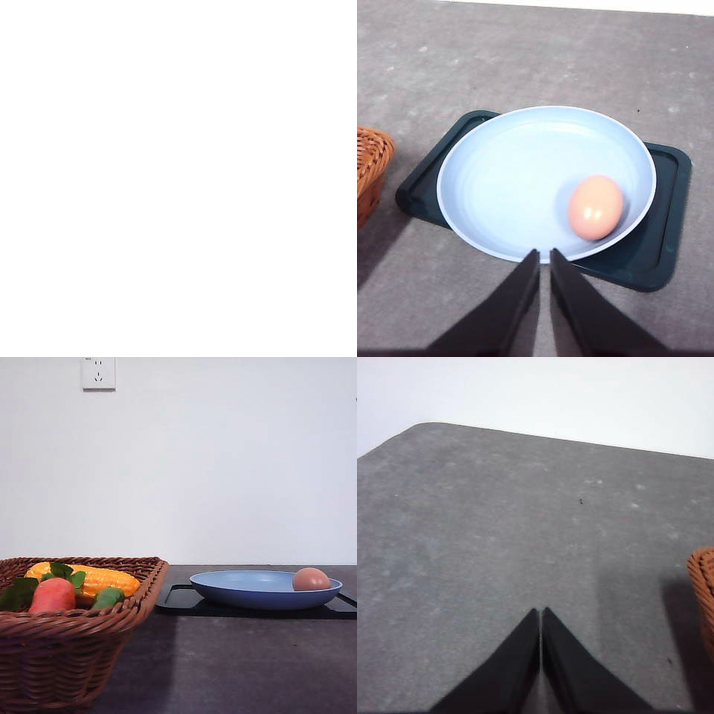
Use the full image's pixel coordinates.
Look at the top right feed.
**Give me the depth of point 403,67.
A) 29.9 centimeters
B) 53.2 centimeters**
B) 53.2 centimeters

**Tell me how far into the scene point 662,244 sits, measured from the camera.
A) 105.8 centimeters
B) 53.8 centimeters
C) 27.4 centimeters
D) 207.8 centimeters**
C) 27.4 centimeters

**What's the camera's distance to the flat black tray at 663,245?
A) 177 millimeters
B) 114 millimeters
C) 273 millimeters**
C) 273 millimeters

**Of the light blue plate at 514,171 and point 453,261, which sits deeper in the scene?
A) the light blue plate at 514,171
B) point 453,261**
A) the light blue plate at 514,171

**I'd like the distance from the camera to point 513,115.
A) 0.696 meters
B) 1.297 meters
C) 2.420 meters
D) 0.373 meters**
D) 0.373 meters

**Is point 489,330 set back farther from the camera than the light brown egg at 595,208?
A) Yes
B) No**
B) No

